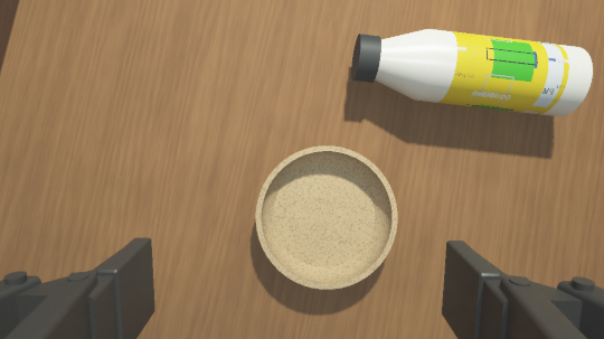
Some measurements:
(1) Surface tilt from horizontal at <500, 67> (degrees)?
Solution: 9 degrees
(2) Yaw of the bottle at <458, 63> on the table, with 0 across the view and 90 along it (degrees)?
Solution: 6 degrees
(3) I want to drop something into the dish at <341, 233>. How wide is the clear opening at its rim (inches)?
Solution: 3.3 inches
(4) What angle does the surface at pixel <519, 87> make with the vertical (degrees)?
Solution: 54 degrees
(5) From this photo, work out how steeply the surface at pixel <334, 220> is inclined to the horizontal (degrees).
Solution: 0 degrees
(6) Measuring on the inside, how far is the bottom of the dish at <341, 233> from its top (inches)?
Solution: 0.6 inches
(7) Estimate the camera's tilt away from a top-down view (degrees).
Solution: 4 degrees
